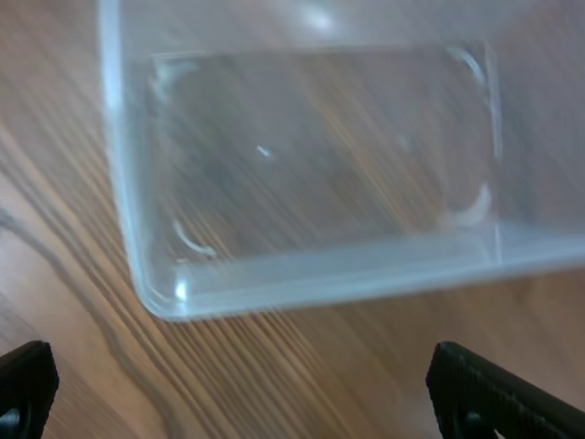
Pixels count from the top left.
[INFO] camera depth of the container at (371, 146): 32.7 cm
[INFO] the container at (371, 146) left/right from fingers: right by 10.4 cm
